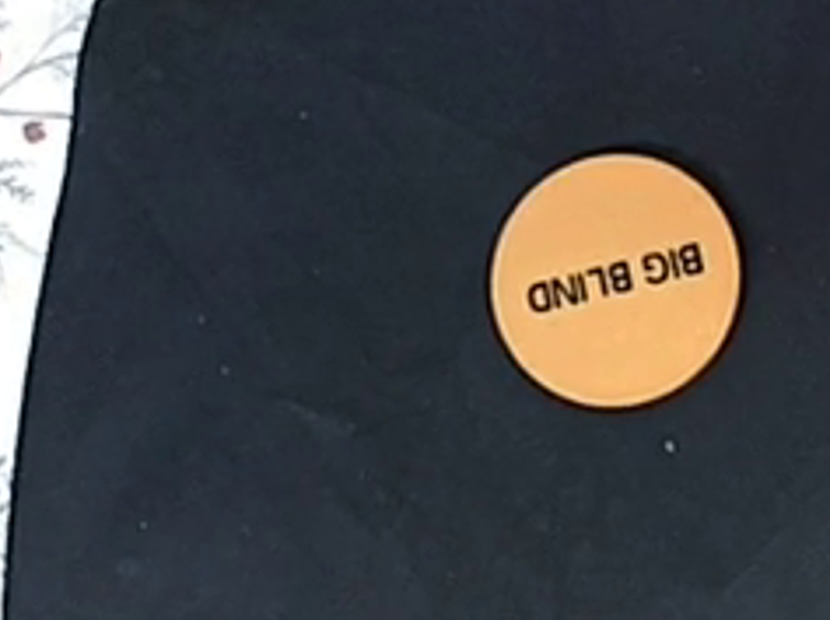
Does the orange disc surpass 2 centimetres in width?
Yes
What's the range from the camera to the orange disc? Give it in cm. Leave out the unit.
22.8
